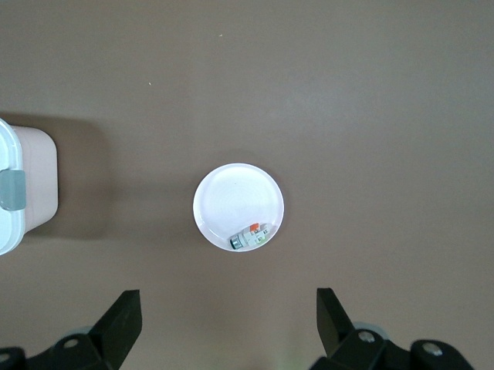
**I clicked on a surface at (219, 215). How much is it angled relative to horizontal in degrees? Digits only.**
3

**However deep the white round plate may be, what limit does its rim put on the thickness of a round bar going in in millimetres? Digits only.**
169

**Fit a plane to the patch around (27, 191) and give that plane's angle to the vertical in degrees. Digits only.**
20

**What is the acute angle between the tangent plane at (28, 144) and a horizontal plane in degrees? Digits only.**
78

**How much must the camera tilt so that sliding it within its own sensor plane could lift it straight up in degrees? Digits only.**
81

